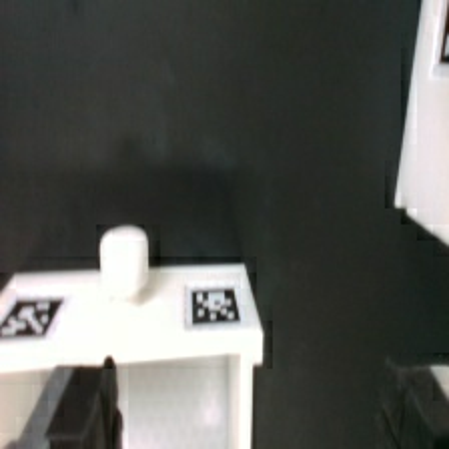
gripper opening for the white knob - 0.018 m
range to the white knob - 0.129 m
